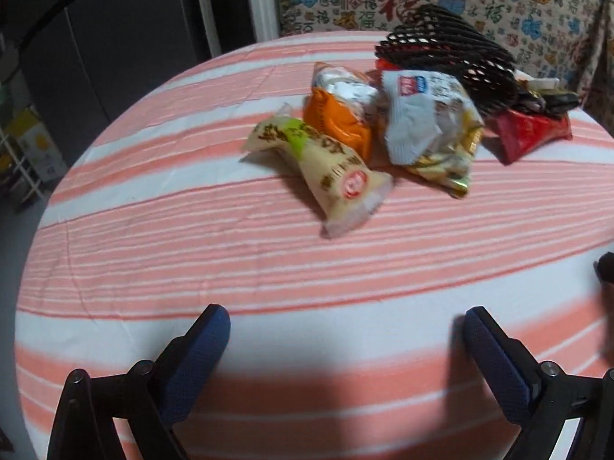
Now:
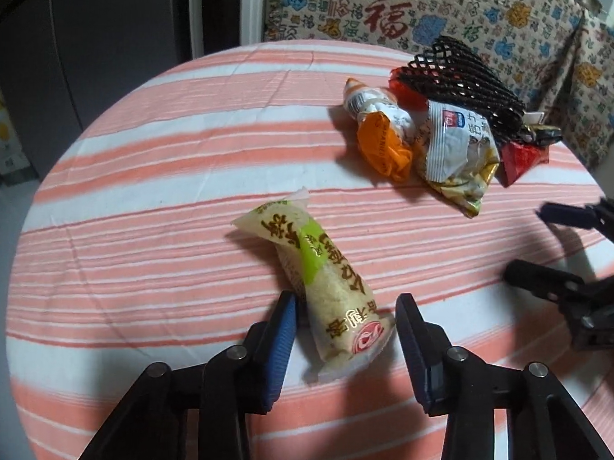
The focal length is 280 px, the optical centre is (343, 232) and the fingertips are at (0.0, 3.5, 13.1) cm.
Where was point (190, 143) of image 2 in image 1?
[168, 144]
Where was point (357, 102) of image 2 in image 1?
[317, 84]
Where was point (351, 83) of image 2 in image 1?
[317, 66]
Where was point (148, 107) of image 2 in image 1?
[145, 115]
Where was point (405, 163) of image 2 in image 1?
[357, 143]
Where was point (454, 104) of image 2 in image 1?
[424, 69]
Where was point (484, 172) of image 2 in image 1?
[466, 142]
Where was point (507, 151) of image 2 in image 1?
[505, 121]
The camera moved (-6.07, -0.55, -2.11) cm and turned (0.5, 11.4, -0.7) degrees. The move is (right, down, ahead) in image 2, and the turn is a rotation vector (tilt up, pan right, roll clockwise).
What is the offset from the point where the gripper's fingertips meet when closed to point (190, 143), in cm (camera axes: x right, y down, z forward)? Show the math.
Same point in image 1: (168, 144)
Lens distortion: too large to triangulate
Depth by eye ~ 17.3 cm
Right of the camera ~ -11.0 cm
Down from the camera ~ -6.5 cm
Offset = (right, down, depth) - fingertips = (-11.0, -6.5, 17.3) - (0.0, 3.5, 13.1) = (-11.0, -10.0, 4.2) cm
If I closed now, would that point be between the fingertips? no
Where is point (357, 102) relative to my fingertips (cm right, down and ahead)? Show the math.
Same point in image 1: (317, 84)
Lens distortion: noticeable, but triangulation still works here
With the camera's turn undone = (317, 84) rotated by (-0.5, -11.4, 0.7) degrees = (261, 81)
Parallax in x = 261 - 357 = -96 px
Pixels from centre = 261 - 343 = -82 px
Depth = (focal length * move right - pixels from centre * move ahead) / parallax = (280 * (-6.07) - (-82) * (-2.11)) / (-96) = (-1699.6 - 173.02) / (-96) = -1872.62 / (-96) = 19.5 cm
Right of the camera ~ 1.0 cm
Down from the camera ~ -9.8 cm
Offset = (right, down, depth) - fingertips = (1.0, -9.8, 19.5) - (0.0, 3.5, 13.1) = (1.0, -13.3, 6.4) cm
If I closed now, would that point be between the fingertips? no
